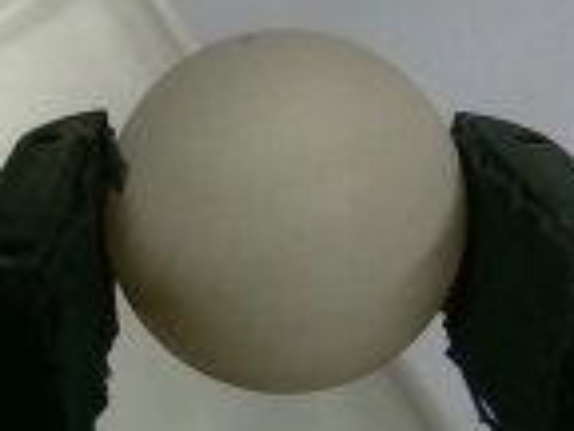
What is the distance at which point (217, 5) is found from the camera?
0.26m

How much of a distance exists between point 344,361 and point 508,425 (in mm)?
17

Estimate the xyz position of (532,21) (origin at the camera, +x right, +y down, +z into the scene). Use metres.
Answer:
(0.070, -0.056, 0.254)

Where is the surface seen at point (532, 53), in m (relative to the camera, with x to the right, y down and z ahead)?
(0.069, -0.046, 0.252)

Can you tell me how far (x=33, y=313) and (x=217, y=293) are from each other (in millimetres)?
21

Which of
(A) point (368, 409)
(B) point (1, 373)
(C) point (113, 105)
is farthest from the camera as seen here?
(C) point (113, 105)

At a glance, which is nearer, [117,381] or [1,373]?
[1,373]

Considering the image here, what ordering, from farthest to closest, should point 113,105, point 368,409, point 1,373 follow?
point 113,105
point 368,409
point 1,373

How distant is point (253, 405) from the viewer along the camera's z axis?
23.3 centimetres

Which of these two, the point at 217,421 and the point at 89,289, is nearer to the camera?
the point at 89,289

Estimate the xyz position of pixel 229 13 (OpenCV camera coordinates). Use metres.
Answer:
(-0.018, -0.061, 0.259)

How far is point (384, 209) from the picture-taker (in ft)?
0.29

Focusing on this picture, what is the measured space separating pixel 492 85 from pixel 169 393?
0.408ft

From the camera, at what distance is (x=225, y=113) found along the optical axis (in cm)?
9.0

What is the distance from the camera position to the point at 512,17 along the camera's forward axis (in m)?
0.26

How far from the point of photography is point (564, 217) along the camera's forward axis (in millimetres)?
82

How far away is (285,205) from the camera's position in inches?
3.41

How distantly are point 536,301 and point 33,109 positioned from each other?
0.20m

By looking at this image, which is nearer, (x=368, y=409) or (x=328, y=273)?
(x=328, y=273)

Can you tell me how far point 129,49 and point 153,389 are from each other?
10.0 centimetres

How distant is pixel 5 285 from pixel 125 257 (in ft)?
0.07

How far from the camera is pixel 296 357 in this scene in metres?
0.09

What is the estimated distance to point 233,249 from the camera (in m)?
0.09
